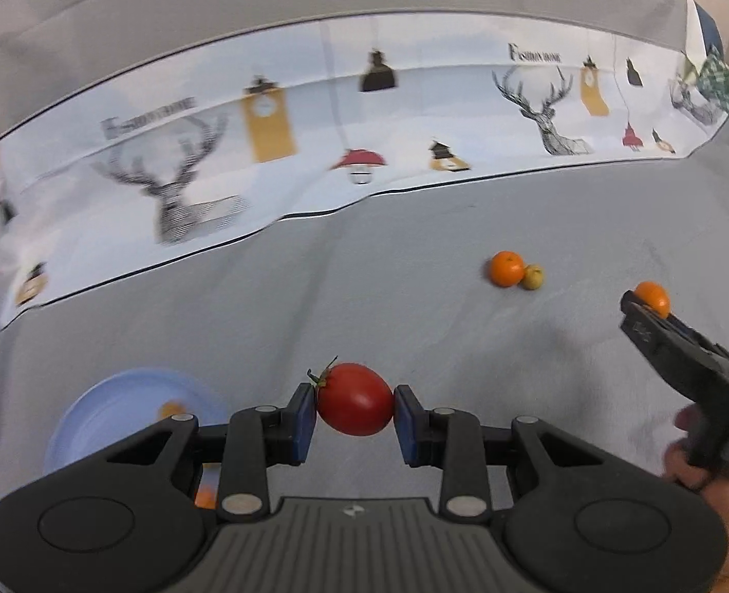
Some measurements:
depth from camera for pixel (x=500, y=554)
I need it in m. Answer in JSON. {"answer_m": 0.047}
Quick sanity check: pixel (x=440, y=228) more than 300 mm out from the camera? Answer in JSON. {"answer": true}
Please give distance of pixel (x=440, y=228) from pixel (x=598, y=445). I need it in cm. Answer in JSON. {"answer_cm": 29.6}
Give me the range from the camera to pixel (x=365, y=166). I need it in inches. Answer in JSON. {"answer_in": 19.3}
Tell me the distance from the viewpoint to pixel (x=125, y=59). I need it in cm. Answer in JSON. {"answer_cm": 34.4}
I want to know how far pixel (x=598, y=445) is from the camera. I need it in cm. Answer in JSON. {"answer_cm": 28.7}
